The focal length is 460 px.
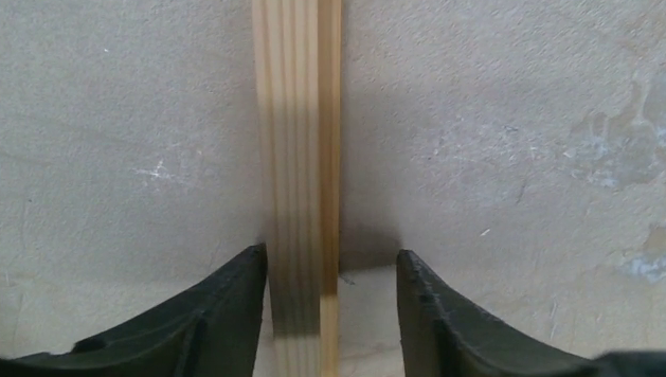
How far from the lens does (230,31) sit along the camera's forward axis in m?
0.122

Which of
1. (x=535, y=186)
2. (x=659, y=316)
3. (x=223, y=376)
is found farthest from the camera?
(x=659, y=316)

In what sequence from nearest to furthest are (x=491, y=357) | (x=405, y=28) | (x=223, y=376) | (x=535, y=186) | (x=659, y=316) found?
(x=491, y=357), (x=223, y=376), (x=405, y=28), (x=535, y=186), (x=659, y=316)

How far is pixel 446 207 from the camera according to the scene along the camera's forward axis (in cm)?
14.6

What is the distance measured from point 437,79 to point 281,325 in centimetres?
8.9

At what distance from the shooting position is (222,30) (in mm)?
122

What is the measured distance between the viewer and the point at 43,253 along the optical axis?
0.150 metres

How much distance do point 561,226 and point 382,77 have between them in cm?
8.0

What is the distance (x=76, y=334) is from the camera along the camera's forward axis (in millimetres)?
164

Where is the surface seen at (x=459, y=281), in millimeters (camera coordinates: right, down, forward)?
(45, 33, 159)

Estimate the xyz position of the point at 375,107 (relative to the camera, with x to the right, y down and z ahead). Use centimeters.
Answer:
(1.2, -2.4, 13.2)

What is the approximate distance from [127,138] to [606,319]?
17.9cm

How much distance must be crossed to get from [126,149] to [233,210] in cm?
3.6

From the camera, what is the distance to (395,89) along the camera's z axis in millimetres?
129

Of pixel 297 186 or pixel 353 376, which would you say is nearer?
pixel 297 186

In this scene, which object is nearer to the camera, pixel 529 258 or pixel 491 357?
pixel 491 357

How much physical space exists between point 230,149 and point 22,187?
6.4 cm

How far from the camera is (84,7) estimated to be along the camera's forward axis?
0.119 metres

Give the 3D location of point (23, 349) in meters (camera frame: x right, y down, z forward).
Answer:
(-0.110, 0.058, 0.167)

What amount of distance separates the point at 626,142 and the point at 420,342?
0.342 ft

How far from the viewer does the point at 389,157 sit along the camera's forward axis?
0.453 ft

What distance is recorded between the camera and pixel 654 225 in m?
0.151

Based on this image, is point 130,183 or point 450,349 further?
point 130,183
